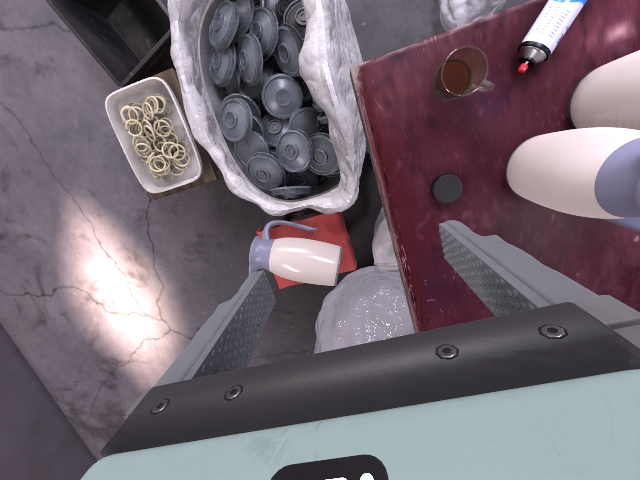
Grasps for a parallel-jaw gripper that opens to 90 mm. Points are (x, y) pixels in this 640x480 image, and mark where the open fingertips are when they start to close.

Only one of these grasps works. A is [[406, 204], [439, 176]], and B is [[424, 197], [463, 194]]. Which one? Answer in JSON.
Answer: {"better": "B", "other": "finger_hits_object"}

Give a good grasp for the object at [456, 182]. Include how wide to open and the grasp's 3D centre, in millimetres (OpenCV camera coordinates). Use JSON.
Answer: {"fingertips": [[435, 204], [453, 169]], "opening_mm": 78, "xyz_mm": [263, -112, 616]}

